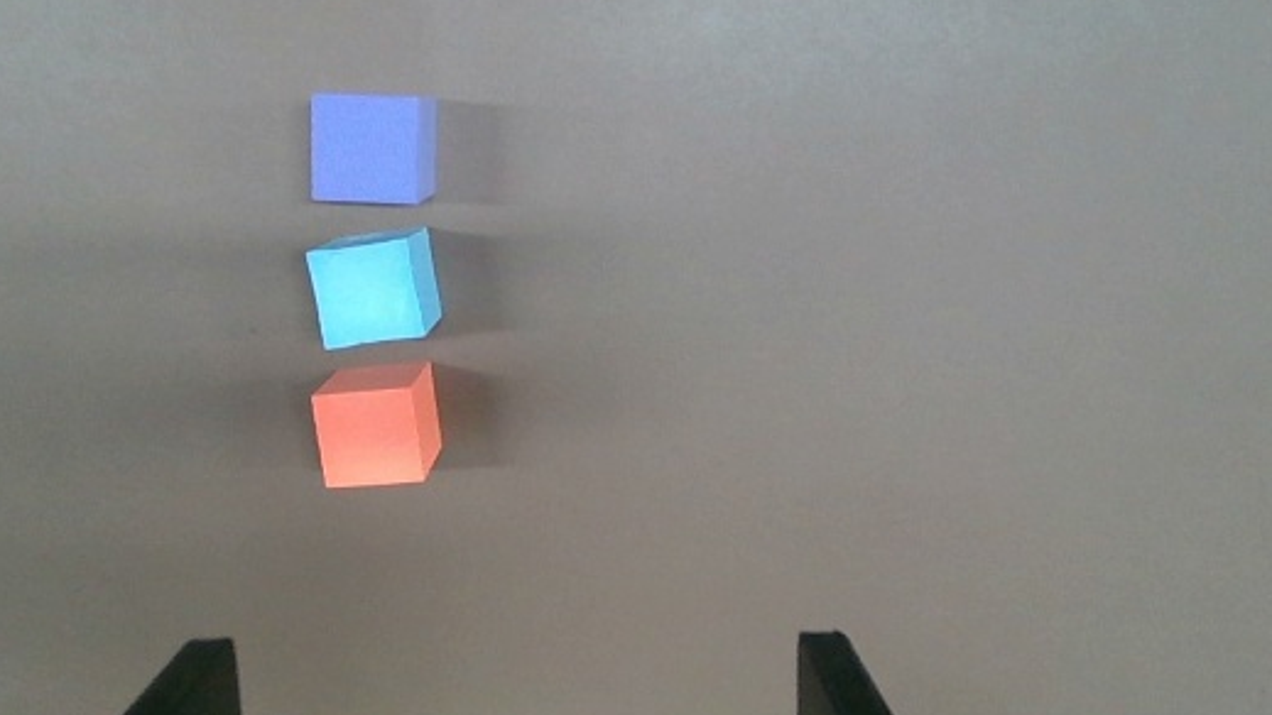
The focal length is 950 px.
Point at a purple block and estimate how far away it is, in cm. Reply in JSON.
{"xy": [373, 148], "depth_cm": 53.8}
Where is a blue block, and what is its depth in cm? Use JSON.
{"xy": [373, 287], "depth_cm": 55.1}
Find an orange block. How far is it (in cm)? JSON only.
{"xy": [376, 424], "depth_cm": 57.5}
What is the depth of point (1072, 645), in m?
0.651
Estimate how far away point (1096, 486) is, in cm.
62.5
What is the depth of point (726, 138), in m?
0.586
